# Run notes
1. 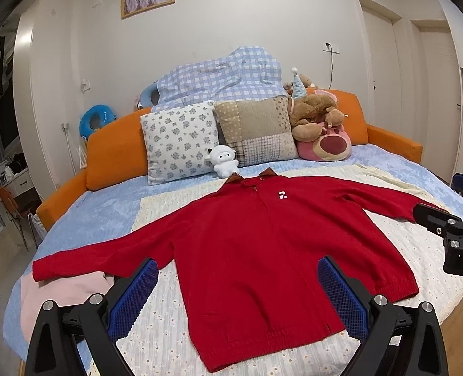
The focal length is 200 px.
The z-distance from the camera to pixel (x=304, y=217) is 54cm.
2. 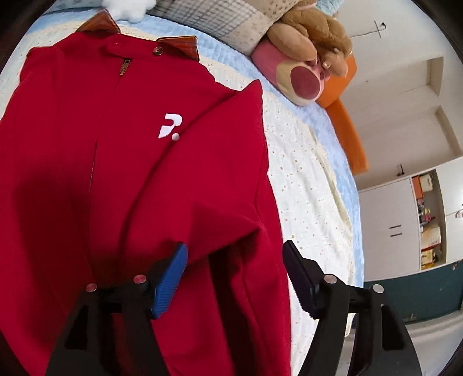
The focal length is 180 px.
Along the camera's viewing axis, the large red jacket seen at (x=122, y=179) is 13cm out.
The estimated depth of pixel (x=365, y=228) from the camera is 144cm.
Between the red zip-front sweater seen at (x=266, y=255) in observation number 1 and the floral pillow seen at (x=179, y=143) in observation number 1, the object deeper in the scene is the floral pillow.
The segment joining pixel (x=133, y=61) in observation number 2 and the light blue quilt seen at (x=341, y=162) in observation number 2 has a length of 86cm.
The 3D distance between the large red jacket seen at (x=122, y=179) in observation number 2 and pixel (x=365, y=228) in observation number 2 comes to 198cm.
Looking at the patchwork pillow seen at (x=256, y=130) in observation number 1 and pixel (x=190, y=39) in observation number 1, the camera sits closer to the patchwork pillow seen at (x=256, y=130) in observation number 1.
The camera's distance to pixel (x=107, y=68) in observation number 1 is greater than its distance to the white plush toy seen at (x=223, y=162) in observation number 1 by 16cm.
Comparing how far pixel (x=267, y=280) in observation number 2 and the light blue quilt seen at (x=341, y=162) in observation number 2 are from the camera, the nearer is pixel (x=267, y=280) in observation number 2.
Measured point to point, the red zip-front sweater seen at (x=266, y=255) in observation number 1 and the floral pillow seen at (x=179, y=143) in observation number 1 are 71cm apart.
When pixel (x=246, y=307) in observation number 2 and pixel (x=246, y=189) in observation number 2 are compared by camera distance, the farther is pixel (x=246, y=189) in observation number 2.
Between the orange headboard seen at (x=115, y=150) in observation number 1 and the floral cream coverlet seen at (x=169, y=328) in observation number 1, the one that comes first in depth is the floral cream coverlet.
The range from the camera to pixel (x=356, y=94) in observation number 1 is 136cm.
